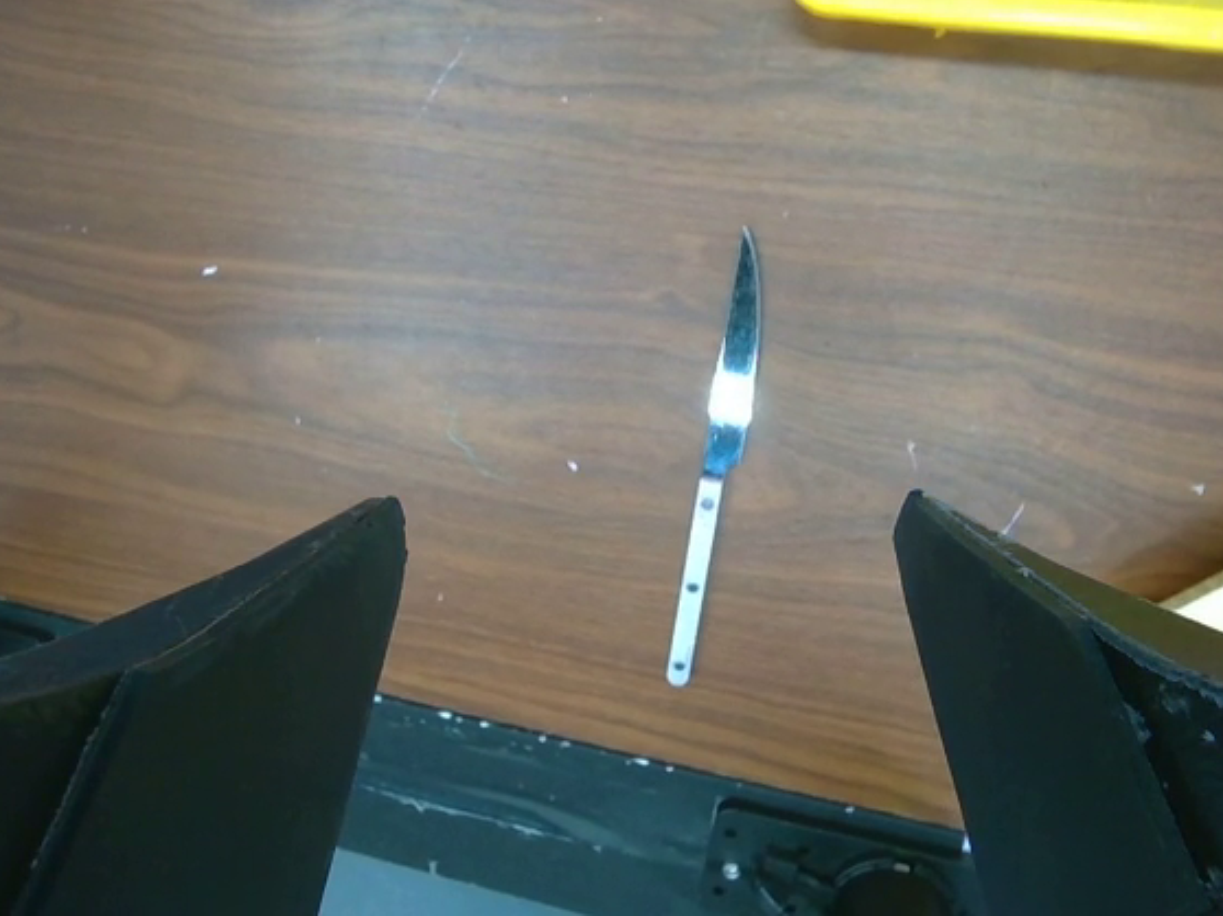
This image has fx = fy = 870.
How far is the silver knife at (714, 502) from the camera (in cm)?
44.9
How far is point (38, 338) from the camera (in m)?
0.47
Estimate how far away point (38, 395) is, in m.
0.48
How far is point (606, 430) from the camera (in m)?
0.43
